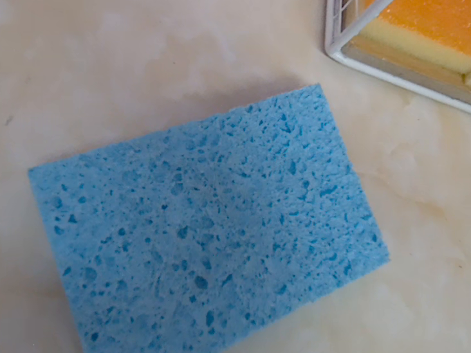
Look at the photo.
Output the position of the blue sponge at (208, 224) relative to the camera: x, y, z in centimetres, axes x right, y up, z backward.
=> (-0.9, -1.1, -15.5)
